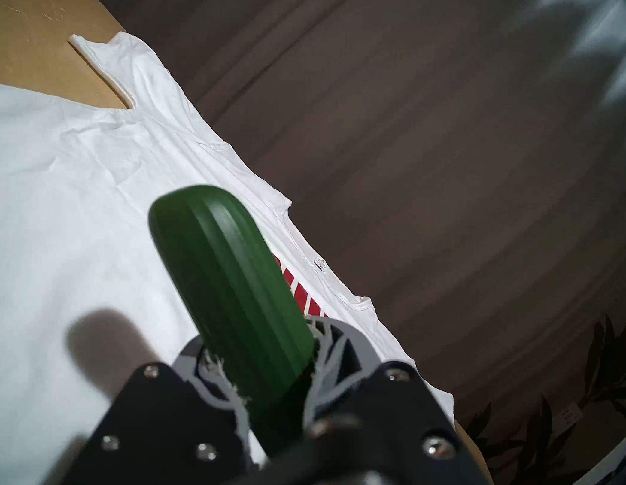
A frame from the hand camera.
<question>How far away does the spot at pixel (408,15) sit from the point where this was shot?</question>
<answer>88.8 centimetres</answer>
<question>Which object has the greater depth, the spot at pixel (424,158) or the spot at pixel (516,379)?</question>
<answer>the spot at pixel (516,379)</answer>
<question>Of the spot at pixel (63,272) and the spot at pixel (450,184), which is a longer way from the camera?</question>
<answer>the spot at pixel (450,184)</answer>
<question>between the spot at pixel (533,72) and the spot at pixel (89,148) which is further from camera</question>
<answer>the spot at pixel (533,72)</answer>
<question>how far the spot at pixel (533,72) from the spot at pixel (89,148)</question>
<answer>132.6 centimetres</answer>
